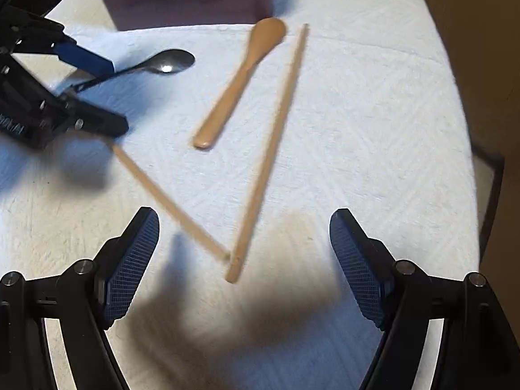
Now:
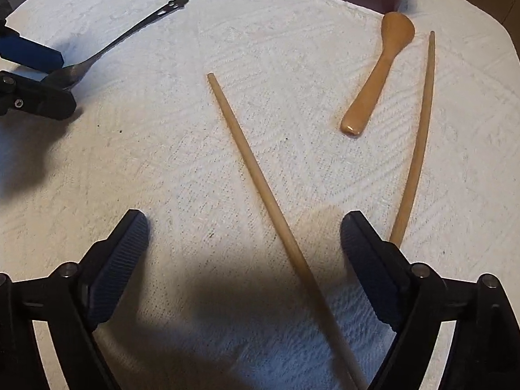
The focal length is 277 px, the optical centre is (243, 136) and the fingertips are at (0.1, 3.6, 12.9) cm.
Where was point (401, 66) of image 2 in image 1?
[264, 70]
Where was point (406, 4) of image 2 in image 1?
[284, 5]
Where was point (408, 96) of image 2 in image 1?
[267, 97]
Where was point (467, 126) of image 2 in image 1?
[342, 106]
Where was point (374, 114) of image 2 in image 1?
[229, 124]
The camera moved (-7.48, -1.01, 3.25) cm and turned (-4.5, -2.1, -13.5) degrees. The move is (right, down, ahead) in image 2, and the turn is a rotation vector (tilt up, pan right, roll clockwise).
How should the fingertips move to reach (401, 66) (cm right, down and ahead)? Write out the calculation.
Same point in image 1: (264, 70)
Lens distortion: too large to triangulate
Estimated depth ≈ 16.7 cm
Right of the camera ≈ 11.2 cm
Down from the camera ≈ -4.9 cm
From the fingertips = (right, down, depth) - fingertips = (11.2, -4.9, 16.7) - (0.1, 3.6, 12.9) = (11.1, -8.5, 3.8) cm
Would the fingertips close on that exact spot? no
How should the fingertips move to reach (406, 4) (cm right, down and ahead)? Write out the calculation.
Same point in image 1: (284, 5)
Lens distortion: too large to triangulate
Estimated depth ≈ 21.4 cm
Right of the camera ≈ 16.0 cm
Down from the camera ≈ -13.0 cm
From the fingertips = (right, down, depth) - fingertips = (16.0, -13.0, 21.4) - (0.1, 3.6, 12.9) = (15.9, -16.6, 8.5) cm
Would the fingertips close on that exact spot? no
